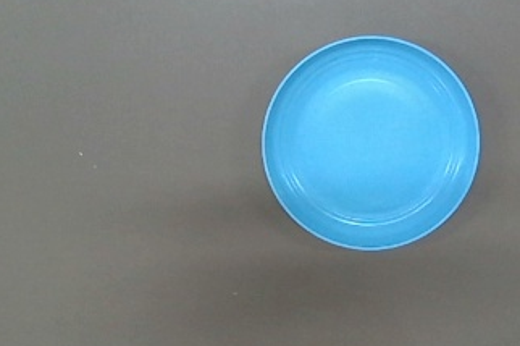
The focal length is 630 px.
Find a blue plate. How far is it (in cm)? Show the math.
Position in the image: (372, 141)
Edges: (295, 219), (446, 67)
Size in pixels = √((446 - 295)² + (219 - 67)²) = 214 px
True size ≈ 19.6 cm
Distance = focal length × true size / size in pixels = 630 × 19.6 / 214 = 57.7 cm
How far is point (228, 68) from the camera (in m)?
0.588
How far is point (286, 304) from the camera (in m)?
0.622
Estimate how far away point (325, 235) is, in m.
0.586
